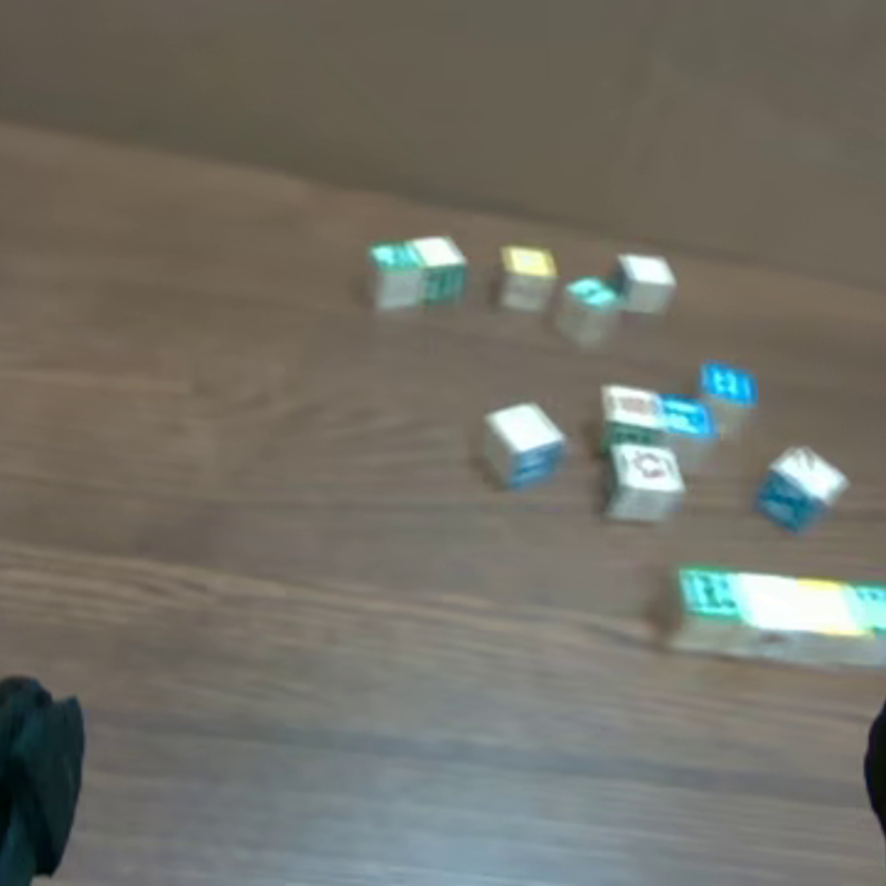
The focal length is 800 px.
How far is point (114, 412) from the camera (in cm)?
42.2
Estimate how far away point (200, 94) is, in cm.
60.7
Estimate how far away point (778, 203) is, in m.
0.640
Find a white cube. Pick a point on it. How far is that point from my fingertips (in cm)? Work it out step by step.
Where the fingertips would meet: pixel (438, 728), depth ≈ 9.5 cm
White cube: pixel (648, 478), depth ≈ 42.5 cm
Forward = object depth − fingertip depth = 42.5 − 9.5 = 33.0 cm
Right of the fingertips ≈ 10.8 cm
Down from the fingertips ≈ -1.6 cm
Distance = √(forward² + right² + down²) = √(33.0² + 10.8² + (-1.6)²) = 34.8 cm
